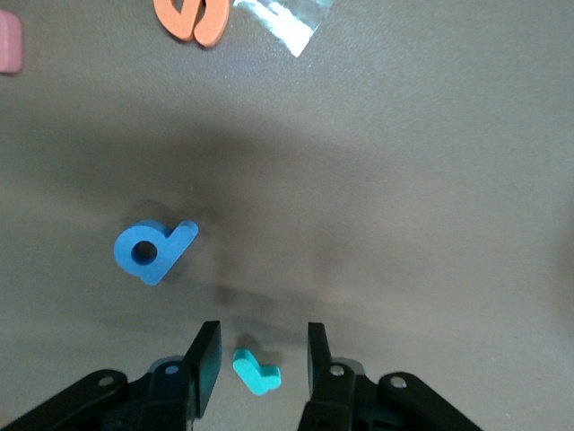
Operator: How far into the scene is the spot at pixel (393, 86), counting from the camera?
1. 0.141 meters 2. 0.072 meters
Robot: 1
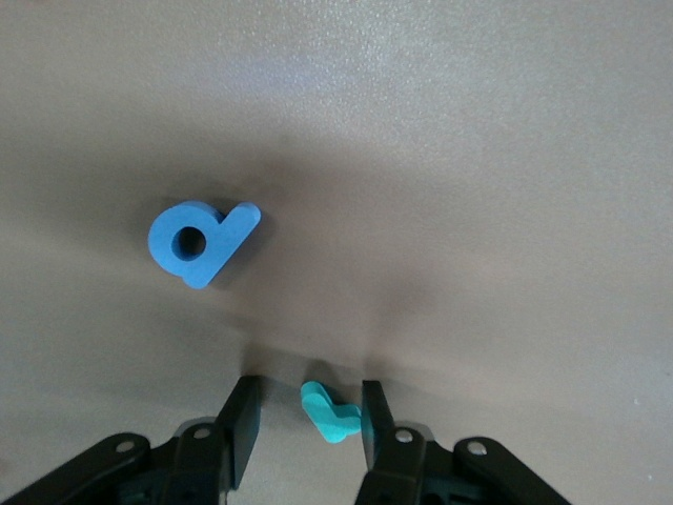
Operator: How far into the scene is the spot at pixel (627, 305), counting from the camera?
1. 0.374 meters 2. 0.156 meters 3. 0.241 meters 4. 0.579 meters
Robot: 2
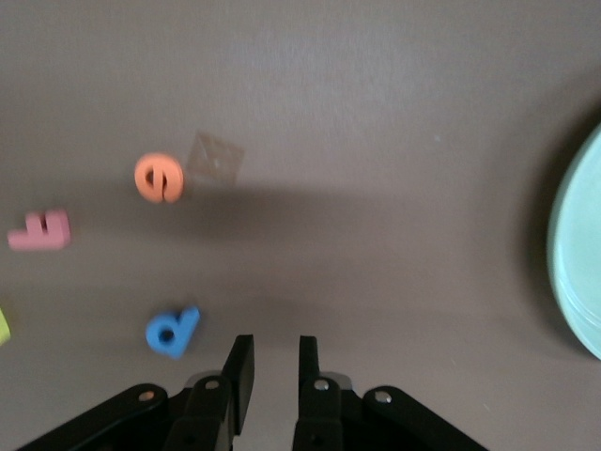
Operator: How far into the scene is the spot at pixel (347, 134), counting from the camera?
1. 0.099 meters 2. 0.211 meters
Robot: 2
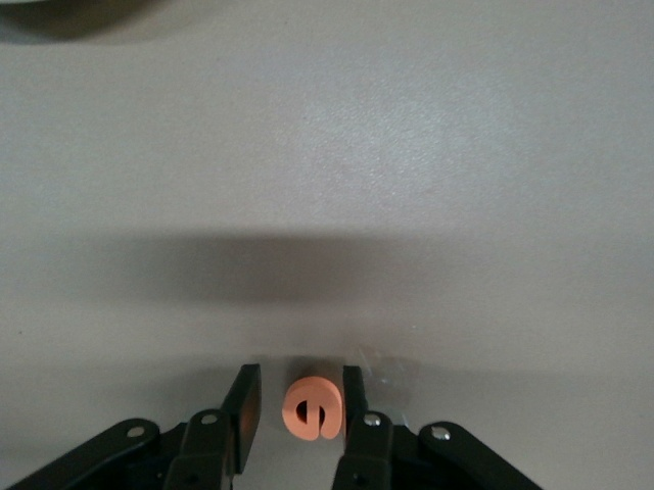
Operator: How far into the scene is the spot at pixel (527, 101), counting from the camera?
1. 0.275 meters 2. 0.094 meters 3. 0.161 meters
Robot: 3
